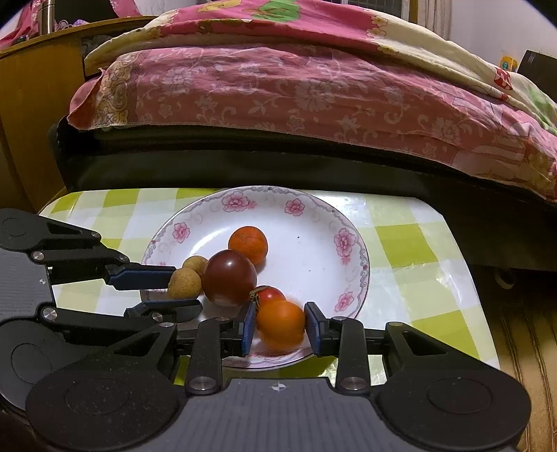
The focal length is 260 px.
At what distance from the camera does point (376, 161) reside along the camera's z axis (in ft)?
0.877

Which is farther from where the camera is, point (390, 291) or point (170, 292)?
point (390, 291)

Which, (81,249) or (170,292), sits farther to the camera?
(170,292)

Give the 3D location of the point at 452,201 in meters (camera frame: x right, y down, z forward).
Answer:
(0.225, -0.057, 0.279)

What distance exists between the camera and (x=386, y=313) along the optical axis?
190 mm

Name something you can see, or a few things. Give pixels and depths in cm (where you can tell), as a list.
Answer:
- cherry tomato [272,296]: 15.8 cm
- longan [196,264]: 19.0 cm
- pink floral quilt [313,90]: 23.3 cm
- wooden cabinet [35,104]
- dark red tomato [229,276]: 17.0 cm

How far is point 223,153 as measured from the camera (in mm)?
278

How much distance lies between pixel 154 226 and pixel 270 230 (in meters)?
0.128

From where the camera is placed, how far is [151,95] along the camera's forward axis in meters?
0.248

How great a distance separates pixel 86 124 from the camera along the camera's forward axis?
26.1 centimetres

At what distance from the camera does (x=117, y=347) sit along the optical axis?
0.213 ft

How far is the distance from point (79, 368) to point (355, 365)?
0.076 meters

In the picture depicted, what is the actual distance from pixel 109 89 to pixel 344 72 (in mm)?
303

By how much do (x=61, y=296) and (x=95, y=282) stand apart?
4.4 cm

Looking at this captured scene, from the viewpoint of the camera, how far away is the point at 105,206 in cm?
27.5

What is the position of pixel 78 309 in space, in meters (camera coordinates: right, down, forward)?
(-0.186, 0.059, 0.180)

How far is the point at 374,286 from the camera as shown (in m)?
0.209

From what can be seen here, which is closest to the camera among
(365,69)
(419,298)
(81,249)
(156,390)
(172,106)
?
(156,390)
